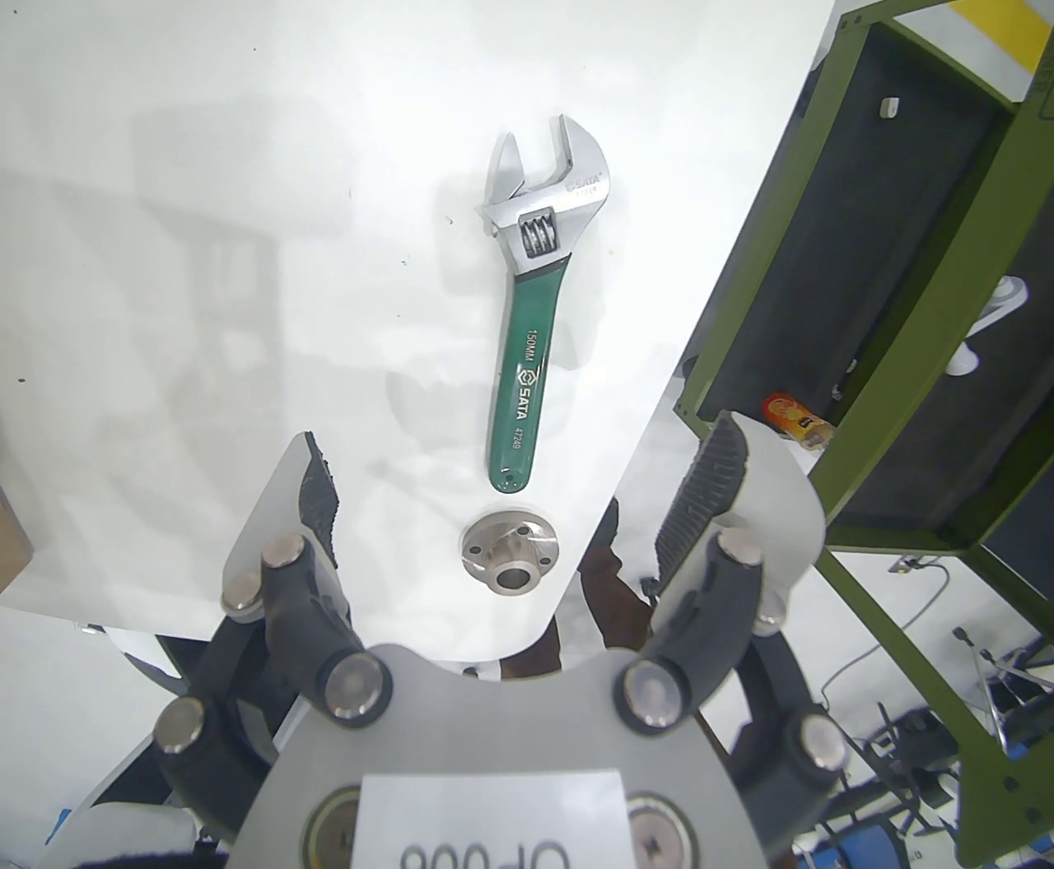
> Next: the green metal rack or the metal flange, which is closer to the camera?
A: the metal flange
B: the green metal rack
A
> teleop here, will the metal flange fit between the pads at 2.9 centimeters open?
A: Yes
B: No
B
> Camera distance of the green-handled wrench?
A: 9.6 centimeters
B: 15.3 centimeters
B
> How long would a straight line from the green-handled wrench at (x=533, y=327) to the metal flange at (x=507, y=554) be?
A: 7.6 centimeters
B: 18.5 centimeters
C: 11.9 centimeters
C
